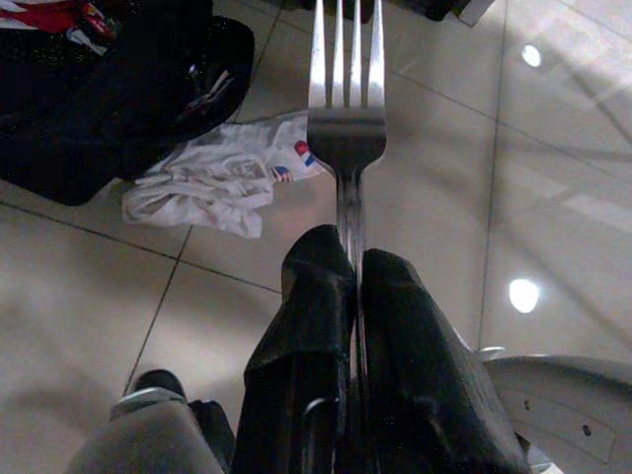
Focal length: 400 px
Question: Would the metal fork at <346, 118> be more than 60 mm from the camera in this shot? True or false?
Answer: true

